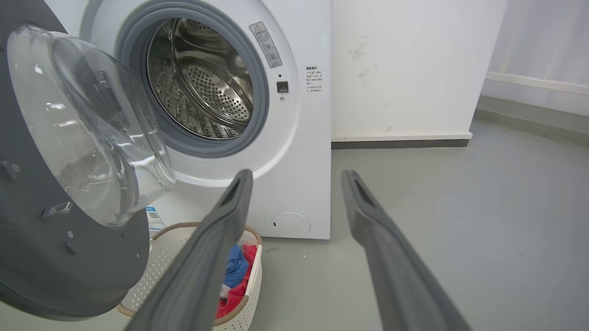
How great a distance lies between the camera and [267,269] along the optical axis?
0.652 meters

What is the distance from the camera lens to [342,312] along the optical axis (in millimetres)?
539

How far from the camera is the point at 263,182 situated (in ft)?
1.918

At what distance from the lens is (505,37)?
3.969ft

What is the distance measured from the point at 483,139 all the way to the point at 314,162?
3.664ft

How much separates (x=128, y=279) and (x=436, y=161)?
1148mm

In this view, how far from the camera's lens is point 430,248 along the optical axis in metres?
0.661

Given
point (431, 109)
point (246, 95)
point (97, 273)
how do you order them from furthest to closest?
point (431, 109)
point (246, 95)
point (97, 273)

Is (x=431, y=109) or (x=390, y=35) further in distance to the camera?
(x=431, y=109)

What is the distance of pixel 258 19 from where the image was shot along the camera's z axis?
401 mm

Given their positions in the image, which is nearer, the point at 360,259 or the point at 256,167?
the point at 256,167

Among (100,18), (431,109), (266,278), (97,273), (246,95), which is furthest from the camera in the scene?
(431,109)

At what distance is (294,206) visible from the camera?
622mm

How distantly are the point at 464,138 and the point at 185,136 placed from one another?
1.207 metres

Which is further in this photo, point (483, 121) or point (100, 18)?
point (483, 121)

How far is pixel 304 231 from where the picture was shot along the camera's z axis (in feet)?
2.218

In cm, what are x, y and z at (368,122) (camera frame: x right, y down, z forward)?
(36.6, -19.6, 108.4)

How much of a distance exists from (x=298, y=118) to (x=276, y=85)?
80mm

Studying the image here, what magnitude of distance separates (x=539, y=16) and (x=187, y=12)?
5.768ft

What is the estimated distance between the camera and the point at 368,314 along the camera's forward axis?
530mm

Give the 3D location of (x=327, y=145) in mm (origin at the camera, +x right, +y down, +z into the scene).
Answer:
(79, -39, 503)

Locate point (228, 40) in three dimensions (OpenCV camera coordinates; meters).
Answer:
(-0.120, -0.233, 0.427)

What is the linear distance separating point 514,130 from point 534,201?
24.84 inches
